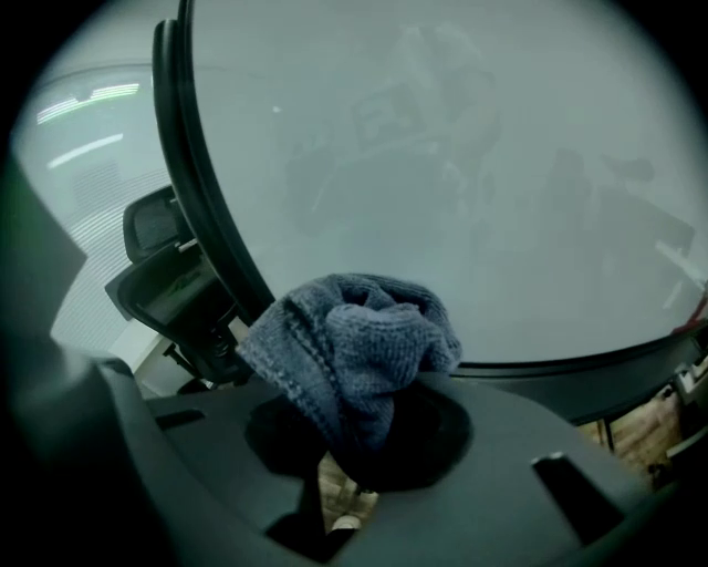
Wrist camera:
[request] What's the z-distance of the spot at [219, 380] from the camera?
A. 285 centimetres
B. 131 centimetres
C. 60 centimetres
[reply] C
